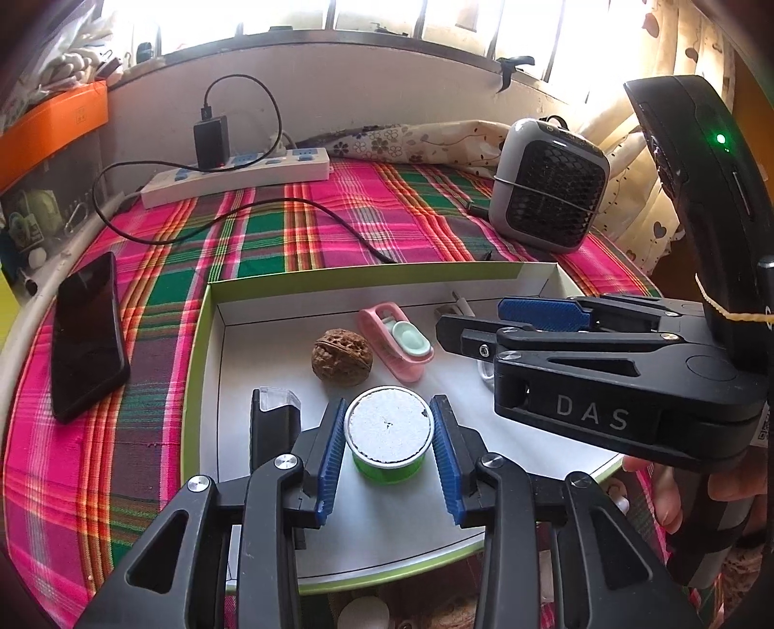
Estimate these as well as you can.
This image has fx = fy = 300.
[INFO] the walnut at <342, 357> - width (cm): 2.9
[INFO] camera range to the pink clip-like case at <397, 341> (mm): 148
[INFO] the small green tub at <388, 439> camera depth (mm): 102
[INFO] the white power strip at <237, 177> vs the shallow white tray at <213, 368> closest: shallow white tray
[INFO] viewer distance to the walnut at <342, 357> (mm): 136
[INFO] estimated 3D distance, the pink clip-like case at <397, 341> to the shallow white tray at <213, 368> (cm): 9.7
